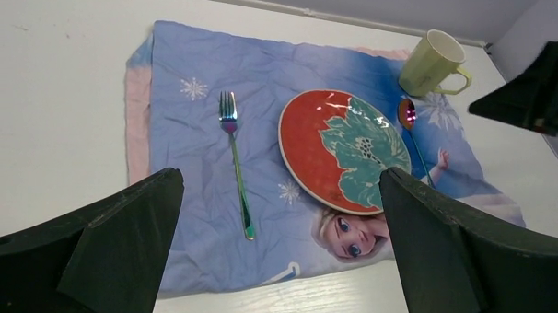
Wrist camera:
* **finger-to-fork at [228, 112] gap:** 37 cm
